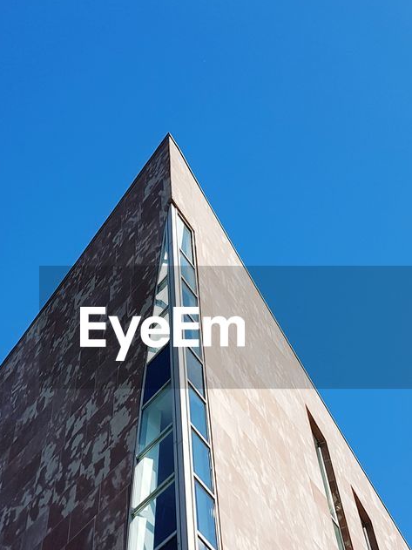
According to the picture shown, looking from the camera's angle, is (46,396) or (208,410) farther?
(46,396)

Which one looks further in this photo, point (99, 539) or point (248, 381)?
point (248, 381)

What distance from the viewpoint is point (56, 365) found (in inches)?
766

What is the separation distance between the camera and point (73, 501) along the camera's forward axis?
47.1ft

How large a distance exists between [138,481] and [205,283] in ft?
19.9

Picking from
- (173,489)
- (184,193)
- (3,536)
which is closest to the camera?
(173,489)

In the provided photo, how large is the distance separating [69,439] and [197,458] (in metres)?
4.24

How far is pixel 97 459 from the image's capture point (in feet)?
47.7

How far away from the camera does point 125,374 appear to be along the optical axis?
15.6 metres

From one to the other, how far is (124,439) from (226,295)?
6034 millimetres

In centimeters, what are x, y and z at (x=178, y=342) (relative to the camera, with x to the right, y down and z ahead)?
(-52, 128, 1471)

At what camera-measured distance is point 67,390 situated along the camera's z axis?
17.9 m

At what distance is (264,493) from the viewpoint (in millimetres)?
15074

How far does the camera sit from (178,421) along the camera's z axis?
43.1 feet

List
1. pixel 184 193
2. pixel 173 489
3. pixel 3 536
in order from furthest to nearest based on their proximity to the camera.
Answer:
pixel 184 193 > pixel 3 536 > pixel 173 489

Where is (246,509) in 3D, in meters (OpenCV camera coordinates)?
(0.72, 4.13, 13.75)

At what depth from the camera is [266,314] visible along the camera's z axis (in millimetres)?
22641

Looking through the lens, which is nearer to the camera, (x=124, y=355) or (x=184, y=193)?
(x=124, y=355)

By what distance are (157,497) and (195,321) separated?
4418 mm

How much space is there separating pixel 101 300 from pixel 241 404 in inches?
186

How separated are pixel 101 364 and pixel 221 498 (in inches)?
199

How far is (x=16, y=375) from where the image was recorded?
21.8m

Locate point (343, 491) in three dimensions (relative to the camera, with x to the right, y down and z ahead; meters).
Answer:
(3.69, 5.83, 21.21)
